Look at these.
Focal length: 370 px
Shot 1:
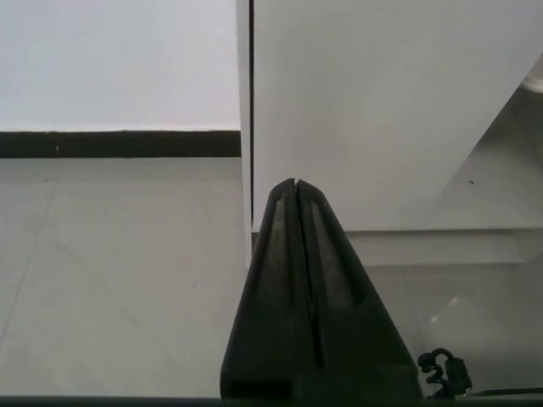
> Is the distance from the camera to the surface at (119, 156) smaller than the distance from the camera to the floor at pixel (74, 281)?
No
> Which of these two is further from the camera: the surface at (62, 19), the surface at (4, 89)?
surface at (4, 89)
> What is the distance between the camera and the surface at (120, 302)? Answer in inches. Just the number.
21.3
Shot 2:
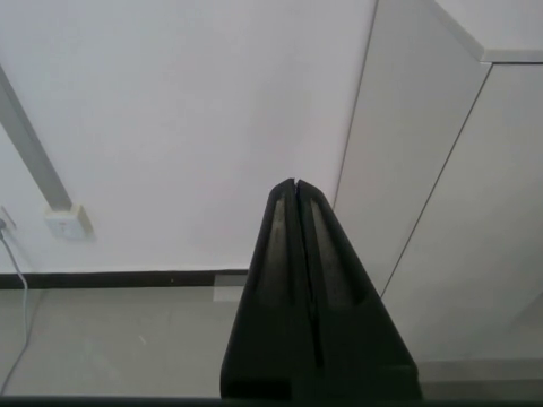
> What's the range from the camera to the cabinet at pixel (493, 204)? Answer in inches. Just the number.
13.9
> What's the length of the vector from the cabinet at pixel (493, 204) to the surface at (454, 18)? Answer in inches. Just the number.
6.9
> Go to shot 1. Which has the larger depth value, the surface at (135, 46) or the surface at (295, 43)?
surface at (135, 46)
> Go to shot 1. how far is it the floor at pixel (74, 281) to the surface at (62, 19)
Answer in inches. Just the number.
14.8
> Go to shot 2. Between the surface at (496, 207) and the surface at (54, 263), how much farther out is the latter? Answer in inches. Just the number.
17.3
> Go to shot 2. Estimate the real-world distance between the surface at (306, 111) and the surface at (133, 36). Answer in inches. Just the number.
10.3
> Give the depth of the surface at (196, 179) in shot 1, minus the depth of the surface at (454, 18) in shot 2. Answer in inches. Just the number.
15.1
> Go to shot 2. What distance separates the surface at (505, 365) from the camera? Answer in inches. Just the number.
31.2
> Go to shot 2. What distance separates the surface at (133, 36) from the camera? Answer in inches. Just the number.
18.9
